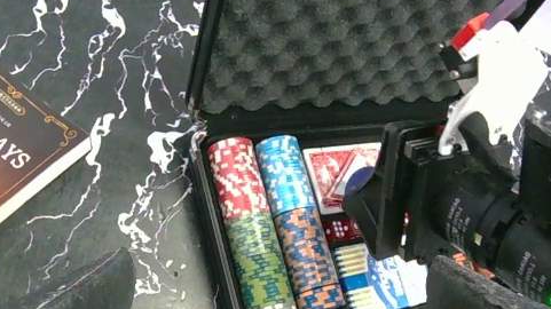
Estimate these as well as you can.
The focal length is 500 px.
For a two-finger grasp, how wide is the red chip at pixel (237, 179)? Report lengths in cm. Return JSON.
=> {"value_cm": 3.7}
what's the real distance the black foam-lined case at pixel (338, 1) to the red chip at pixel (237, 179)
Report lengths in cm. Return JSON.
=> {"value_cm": 15.6}
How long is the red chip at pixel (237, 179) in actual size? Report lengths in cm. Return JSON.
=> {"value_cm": 6.5}
